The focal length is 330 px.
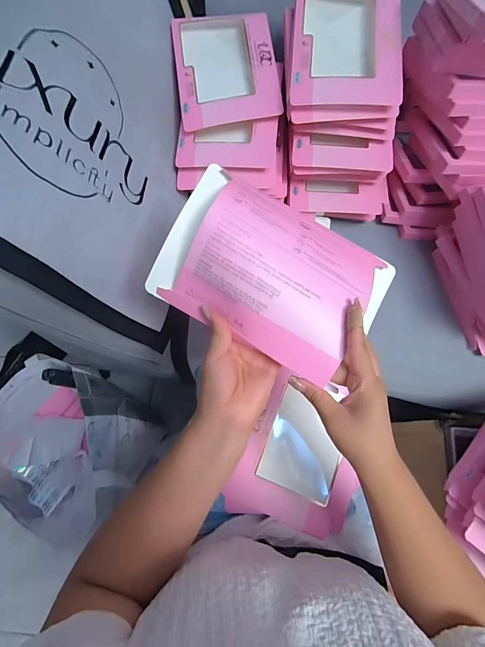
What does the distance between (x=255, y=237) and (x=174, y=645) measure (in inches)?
12.09

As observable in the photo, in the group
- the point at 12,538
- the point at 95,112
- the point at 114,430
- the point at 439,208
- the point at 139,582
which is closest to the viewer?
the point at 139,582

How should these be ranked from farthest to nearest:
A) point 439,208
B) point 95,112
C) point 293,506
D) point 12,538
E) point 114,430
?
point 12,538 > point 114,430 > point 439,208 > point 293,506 > point 95,112

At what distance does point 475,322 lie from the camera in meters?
0.521

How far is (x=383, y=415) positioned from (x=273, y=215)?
21.4 centimetres

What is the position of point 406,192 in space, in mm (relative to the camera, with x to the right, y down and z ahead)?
(308, -245, 614)

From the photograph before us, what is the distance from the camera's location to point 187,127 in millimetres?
519

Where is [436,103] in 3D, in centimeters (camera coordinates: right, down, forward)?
(29.5, -33.5, 49.9)

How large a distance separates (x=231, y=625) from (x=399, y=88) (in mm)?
643

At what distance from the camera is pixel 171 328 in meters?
0.508

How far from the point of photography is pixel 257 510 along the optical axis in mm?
468

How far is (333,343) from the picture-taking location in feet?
1.019

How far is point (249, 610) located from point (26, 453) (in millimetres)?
660

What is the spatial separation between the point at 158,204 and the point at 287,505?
18.79 inches

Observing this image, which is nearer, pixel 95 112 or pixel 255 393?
pixel 255 393

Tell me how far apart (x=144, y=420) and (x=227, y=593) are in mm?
608

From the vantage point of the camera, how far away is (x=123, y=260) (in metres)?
0.438

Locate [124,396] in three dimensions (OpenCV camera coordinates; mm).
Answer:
(-274, 169, 761)

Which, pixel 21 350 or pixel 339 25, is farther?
pixel 21 350

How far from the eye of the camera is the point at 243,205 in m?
0.309

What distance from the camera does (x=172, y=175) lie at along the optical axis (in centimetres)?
52.9

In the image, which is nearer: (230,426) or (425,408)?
(230,426)

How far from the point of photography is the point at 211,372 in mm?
312
